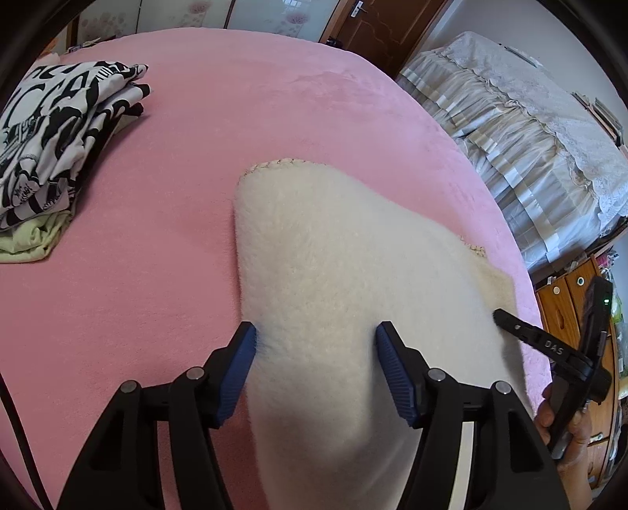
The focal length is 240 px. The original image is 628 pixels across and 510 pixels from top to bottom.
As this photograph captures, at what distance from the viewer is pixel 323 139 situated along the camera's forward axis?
0.997 feet

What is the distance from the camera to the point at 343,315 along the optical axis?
0.125 meters

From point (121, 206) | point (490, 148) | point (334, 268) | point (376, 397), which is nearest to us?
point (376, 397)

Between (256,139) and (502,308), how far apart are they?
0.360m

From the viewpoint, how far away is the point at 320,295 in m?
0.128

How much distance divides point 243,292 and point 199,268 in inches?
1.84

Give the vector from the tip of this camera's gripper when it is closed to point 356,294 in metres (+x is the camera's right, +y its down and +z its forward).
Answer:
(0.025, -0.019, 0.003)

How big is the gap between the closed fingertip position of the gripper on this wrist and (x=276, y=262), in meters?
0.043

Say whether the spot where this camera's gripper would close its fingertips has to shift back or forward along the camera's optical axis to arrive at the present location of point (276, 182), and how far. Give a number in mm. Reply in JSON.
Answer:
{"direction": "forward", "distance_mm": 32}

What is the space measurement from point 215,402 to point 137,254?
0.139 meters

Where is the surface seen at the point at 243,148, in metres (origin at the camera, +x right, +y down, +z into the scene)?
(-0.079, -0.134, 0.245)

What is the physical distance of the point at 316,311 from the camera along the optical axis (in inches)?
4.85

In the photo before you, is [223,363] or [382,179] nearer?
[223,363]

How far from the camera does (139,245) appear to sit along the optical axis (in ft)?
0.492

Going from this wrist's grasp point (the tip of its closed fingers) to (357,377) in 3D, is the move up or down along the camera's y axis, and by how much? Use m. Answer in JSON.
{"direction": "down", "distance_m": 0.020}

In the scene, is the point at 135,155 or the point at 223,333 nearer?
the point at 223,333

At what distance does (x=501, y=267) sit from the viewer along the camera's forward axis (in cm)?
32.4

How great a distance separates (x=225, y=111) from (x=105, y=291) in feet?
0.929

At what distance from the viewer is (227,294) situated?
161 mm

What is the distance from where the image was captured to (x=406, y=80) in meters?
1.202

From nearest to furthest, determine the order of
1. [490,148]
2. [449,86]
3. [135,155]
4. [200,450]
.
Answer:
[200,450], [135,155], [490,148], [449,86]

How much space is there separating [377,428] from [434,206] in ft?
1.031

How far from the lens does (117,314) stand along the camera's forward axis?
124mm

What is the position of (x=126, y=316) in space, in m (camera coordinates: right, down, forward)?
(-0.127, 0.034, 0.126)

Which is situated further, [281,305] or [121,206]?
[121,206]

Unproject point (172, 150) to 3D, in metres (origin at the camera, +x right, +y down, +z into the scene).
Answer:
(-0.157, -0.129, 0.214)

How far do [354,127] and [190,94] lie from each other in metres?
0.282
